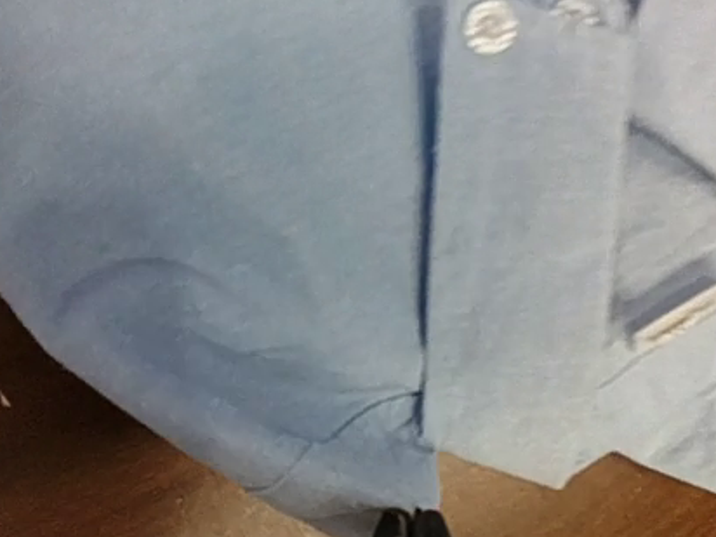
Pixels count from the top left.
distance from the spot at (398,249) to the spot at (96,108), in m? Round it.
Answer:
Around 0.07 m.
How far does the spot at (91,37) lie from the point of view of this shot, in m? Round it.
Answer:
About 0.11 m.
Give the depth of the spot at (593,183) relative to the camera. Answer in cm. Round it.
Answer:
Estimated at 13 cm.
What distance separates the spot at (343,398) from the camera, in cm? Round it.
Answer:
Somewhere near 13 cm.
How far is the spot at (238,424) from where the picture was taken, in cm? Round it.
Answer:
11 cm.
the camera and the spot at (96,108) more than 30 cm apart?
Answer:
no
